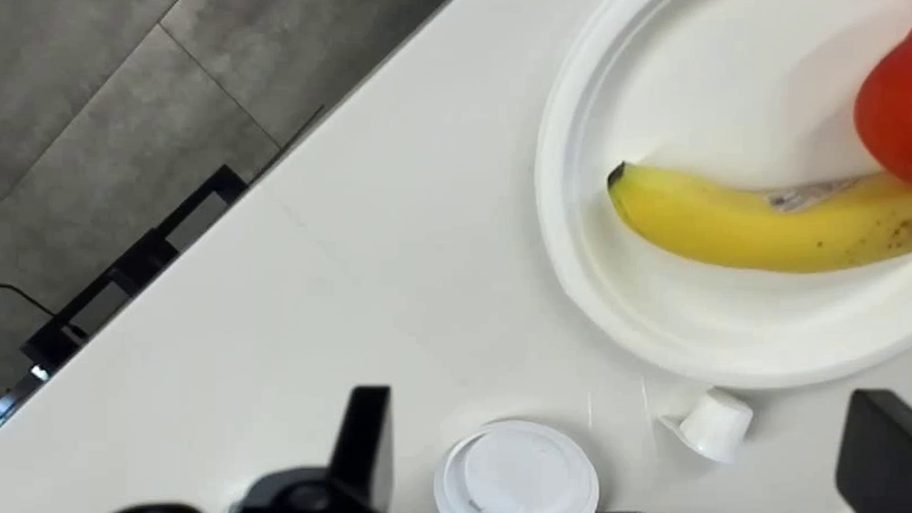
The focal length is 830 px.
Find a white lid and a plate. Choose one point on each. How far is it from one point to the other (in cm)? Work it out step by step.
White lid: at (515, 485), depth ≈ 48.4 cm
Plate: at (732, 43), depth ≈ 35.5 cm
Difference across the image ≈ 22.6 cm
Depth difference = 48.4 - 35.5 = 12.9 cm
Distance = √(difference across the image² + depth difference²) = √(22.6² + 12.9²) = 26.0 cm
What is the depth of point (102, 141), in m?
1.384
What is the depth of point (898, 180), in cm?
35.7
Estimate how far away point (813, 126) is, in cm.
37.0
